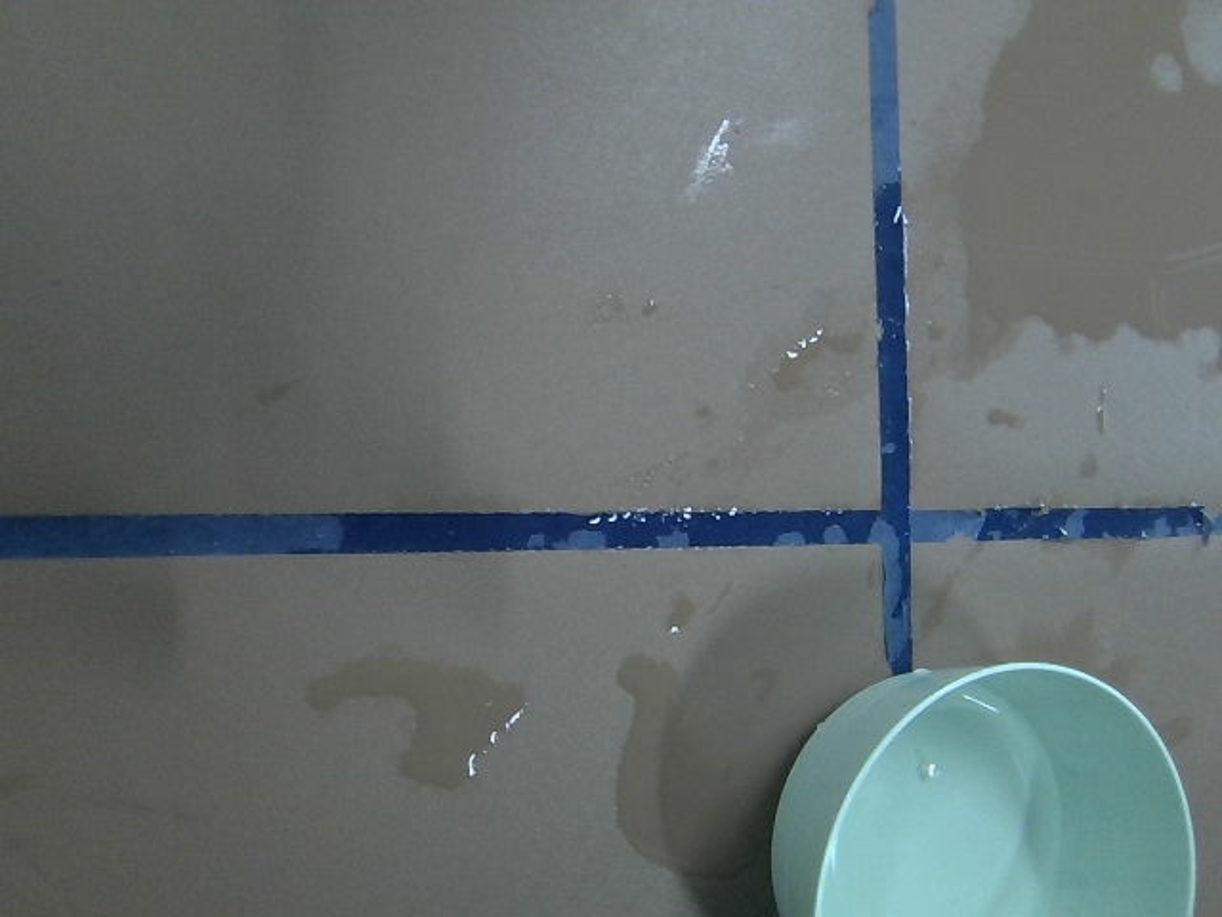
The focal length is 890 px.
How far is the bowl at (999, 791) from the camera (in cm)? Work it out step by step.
Physical size ≈ 11.0 cm
Edges: (783, 789), (1182, 789)
Apparent size = 1182 - 783 = 399 px
Distance from the camera = focal length · physical size / apparent size = 890 · 11.0 / 399 = 24.5 cm
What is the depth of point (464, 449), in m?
0.23
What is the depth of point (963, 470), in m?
0.28
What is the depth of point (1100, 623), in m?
0.29
